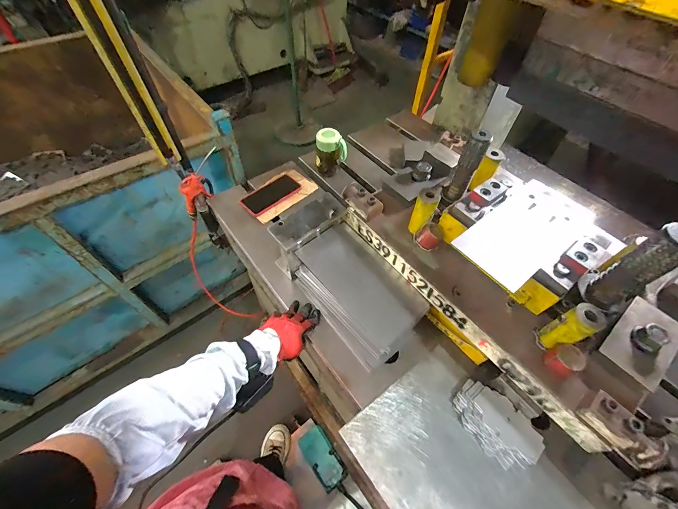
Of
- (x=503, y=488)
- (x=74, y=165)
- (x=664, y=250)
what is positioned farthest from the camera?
(x=74, y=165)

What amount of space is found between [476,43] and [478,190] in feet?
0.88

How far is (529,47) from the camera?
1.137 ft

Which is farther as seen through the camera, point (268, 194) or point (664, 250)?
point (268, 194)

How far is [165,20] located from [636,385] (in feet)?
9.61

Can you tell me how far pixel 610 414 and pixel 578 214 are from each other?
32.4 centimetres

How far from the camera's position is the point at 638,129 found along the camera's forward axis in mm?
1422

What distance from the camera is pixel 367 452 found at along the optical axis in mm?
519

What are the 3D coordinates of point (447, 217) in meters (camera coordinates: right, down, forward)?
(0.209, -0.071, 0.584)

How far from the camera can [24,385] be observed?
1222 mm

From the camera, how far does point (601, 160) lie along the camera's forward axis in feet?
5.19

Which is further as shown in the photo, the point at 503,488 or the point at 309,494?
the point at 309,494

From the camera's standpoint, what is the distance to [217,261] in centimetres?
150.5

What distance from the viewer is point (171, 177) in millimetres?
1052

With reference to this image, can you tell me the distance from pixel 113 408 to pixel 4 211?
82.3 centimetres

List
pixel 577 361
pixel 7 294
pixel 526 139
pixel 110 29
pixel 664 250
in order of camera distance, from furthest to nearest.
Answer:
pixel 526 139 → pixel 7 294 → pixel 110 29 → pixel 577 361 → pixel 664 250

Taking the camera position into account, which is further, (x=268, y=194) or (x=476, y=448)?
(x=268, y=194)

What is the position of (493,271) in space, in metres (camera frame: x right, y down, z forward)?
(0.249, 0.027, 0.487)

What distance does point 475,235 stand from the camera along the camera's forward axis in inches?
20.56

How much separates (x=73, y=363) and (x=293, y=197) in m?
1.30

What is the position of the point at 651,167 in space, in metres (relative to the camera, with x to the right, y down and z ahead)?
(1.459, -0.408, 1.416)

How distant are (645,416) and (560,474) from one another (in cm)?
25.2

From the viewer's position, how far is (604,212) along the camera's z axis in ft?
3.82
